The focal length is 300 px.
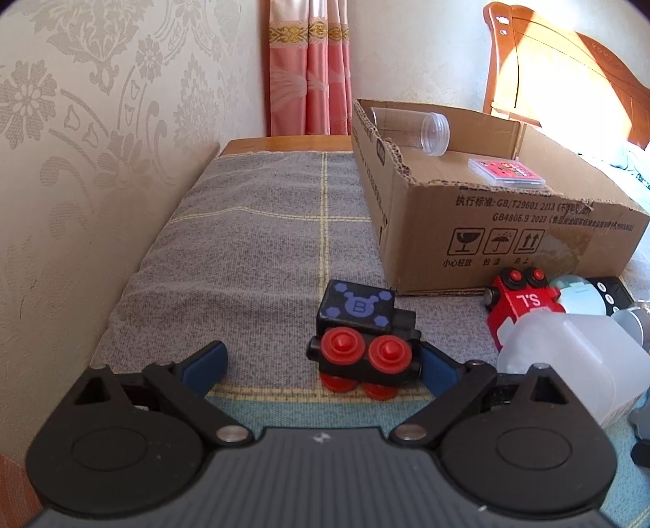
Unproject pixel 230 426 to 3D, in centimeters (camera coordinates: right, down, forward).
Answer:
(-2.1, 3.6, 6.3)

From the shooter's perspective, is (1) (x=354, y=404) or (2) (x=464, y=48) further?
(2) (x=464, y=48)

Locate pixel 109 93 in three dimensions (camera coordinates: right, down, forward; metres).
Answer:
(-0.148, -0.125, 0.144)

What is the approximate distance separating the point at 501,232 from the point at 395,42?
1349 mm

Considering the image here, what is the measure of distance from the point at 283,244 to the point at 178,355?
4.20 inches

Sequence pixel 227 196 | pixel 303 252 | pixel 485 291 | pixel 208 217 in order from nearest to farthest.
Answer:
pixel 485 291 < pixel 303 252 < pixel 208 217 < pixel 227 196

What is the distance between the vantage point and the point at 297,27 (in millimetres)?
573

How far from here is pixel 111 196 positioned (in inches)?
6.73

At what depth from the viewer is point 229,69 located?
409mm

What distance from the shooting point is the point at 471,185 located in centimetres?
13.0

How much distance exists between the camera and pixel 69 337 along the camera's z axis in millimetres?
127

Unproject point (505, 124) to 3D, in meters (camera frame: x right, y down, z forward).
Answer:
(0.252, -0.204, 0.323)

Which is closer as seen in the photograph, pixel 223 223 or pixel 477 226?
pixel 477 226

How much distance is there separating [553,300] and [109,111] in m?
0.322

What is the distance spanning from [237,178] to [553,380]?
301mm

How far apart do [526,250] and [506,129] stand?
0.923 ft

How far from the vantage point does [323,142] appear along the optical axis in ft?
1.253

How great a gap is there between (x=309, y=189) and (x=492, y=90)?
128.1cm

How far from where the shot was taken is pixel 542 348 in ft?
0.339

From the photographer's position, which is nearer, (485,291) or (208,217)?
(485,291)

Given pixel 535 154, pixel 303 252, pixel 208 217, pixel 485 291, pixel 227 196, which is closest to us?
pixel 485 291

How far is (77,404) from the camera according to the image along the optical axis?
60 millimetres

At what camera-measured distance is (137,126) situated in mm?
191
